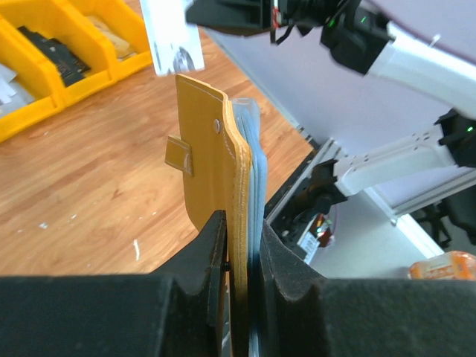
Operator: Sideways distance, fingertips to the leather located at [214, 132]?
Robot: 1.4cm to the left
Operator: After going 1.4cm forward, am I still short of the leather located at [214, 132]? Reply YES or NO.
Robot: YES
